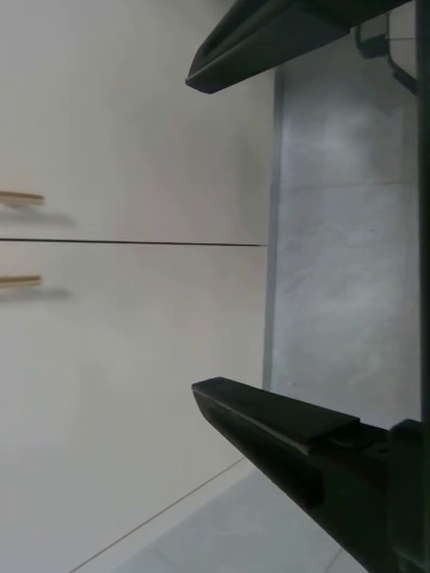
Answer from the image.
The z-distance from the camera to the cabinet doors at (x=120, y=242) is 47.3 cm.
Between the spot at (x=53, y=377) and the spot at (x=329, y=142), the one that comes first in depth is the spot at (x=53, y=377).
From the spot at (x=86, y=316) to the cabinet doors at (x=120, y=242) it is 9.6 cm.
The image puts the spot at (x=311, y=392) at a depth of 78.1 cm.
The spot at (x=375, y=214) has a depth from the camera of 68.3 cm.
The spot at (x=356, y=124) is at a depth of 69.2 cm.
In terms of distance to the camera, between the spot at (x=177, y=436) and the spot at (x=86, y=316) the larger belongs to the spot at (x=177, y=436).
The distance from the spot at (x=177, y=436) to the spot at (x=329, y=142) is 58.3 cm.
